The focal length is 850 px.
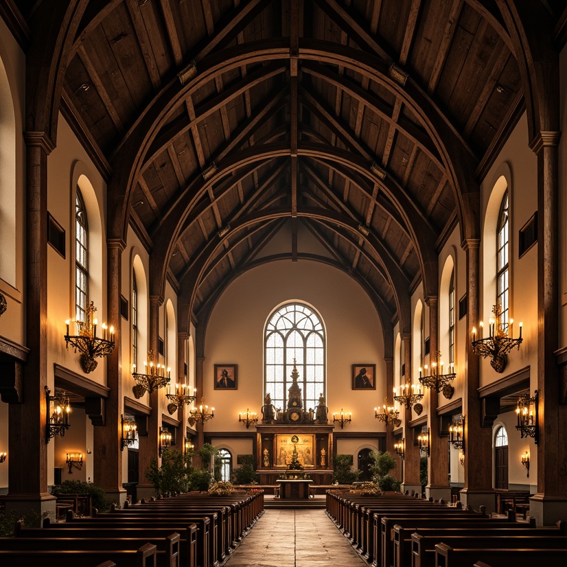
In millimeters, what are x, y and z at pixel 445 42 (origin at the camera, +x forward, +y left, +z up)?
(18817, -3597, 5354)

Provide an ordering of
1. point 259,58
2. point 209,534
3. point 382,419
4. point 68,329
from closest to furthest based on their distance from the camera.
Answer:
point 209,534 → point 68,329 → point 259,58 → point 382,419

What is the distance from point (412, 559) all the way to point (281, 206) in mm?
26631

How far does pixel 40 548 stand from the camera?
8827mm

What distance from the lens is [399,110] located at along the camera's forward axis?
74.4ft

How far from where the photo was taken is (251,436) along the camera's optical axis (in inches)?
1617

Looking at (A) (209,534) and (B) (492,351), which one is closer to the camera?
(A) (209,534)

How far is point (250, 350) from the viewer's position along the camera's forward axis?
138 feet

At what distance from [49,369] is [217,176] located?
13312mm

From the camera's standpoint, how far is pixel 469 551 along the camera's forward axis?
791 cm

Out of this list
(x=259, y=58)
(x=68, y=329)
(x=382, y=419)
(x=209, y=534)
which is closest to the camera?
(x=209, y=534)

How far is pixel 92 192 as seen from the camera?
2007 centimetres

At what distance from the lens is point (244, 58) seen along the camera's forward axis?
21.7 metres

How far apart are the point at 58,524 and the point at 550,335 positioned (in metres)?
8.74

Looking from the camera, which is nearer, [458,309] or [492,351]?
[492,351]

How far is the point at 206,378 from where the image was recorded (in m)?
41.8

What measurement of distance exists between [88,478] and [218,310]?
14.9m

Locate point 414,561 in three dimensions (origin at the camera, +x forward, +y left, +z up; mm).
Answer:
(9684, -1492, -3158)

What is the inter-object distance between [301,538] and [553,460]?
20.4 feet

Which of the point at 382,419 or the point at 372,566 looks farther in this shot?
the point at 382,419

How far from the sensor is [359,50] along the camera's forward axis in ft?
70.0

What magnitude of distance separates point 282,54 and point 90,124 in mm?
5680

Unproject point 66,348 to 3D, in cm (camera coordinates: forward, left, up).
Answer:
(1693, 430, -129)
